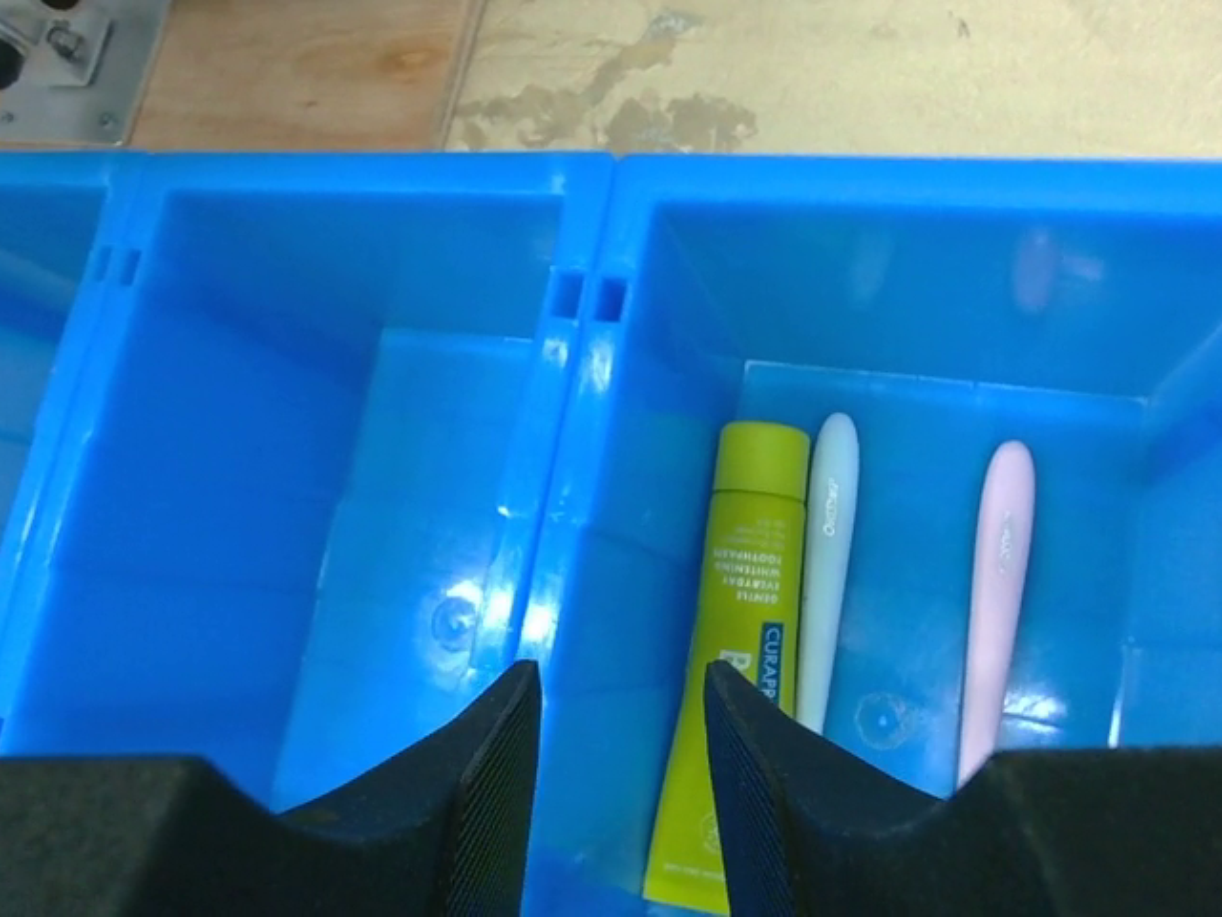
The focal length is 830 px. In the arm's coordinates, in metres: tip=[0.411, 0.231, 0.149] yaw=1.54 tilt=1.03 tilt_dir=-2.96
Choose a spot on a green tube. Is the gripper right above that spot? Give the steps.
Green tube: at (747, 625)
Where the gripper would land: (757, 679)
Gap right in the picture: about 0.003 m
Gap up in the picture: about 0.015 m
Picture right, in the arm's axes = (cos(yaw), sin(yaw)) = (cos(1.54), sin(1.54)) = (0.031, 1.000)
Picture up, in the arm's axes = (-sin(yaw), cos(yaw)) = (-1.000, 0.031)
Move = gap right * picture right + gap up * picture up = 0.003 * (0.031, 1.000) + 0.015 * (-1.000, 0.031) = (-0.015, 0.003) m
New position = tip + move = (0.411, 0.231) + (-0.015, 0.003) = (0.396, 0.234) m
Length of the move = sqrt((-0.015)^2 + 0.003^2) = 0.015 m
Lined up (within 0.02 m)? 0.015 < 0.02, so yes
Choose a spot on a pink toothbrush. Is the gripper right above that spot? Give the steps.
Pink toothbrush: at (1011, 476)
Where the gripper would land: (757, 679)
Gap right in the picture: about 0.081 m
Gap up in the picture: about 0.058 m
Picture right, in the arm's axes = (cos(yaw), sin(yaw)) = (cos(1.54), sin(1.54)) = (0.031, 1.000)
Picture up, in the arm's axes = (-sin(yaw), cos(yaw)) = (-1.000, 0.031)
Move = gap right * picture right + gap up * picture up = 0.081 * (0.031, 1.000) + 0.058 * (-1.000, 0.031) = (-0.055, 0.083) m
New position = tip + move = (0.411, 0.231) + (-0.055, 0.083) = (0.356, 0.314) m
Length of the move = sqrt((-0.055)^2 + 0.083^2) = 0.100 m
Lined up (within 0.02 m)? 0.100 >= 0.02, so no
